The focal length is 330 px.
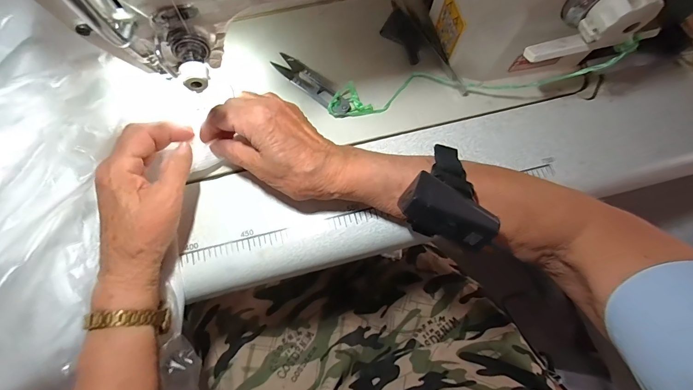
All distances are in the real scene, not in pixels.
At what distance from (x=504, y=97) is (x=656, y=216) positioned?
36.3 centimetres

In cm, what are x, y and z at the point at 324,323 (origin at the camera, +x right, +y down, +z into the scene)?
(-3.5, 20.1, 52.2)

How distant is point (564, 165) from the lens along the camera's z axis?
1.084 ft

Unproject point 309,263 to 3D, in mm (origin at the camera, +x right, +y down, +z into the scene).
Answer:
(-34, 64, 311)

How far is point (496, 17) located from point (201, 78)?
0.794ft

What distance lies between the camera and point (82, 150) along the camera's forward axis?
0.250 meters

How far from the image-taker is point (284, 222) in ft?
1.016

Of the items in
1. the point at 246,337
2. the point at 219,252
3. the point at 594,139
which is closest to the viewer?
the point at 219,252

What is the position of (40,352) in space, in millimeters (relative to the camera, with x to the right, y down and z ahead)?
(-229, 118, 251)

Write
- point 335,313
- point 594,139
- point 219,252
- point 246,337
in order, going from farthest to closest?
point 335,313
point 246,337
point 594,139
point 219,252

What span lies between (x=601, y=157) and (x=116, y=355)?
1.468 ft

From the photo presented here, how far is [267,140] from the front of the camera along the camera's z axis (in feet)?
0.852

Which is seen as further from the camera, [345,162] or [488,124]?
[488,124]

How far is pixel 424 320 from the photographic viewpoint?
0.470m

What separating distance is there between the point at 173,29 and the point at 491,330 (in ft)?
1.535

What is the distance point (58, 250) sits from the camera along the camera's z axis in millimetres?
259

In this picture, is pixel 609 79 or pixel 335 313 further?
pixel 335 313

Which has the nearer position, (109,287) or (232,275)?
(109,287)

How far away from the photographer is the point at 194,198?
31.6 cm

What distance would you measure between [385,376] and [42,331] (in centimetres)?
33.3

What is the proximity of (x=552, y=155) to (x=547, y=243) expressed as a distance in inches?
4.32

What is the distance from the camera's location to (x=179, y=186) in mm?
263

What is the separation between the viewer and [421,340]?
0.449 metres
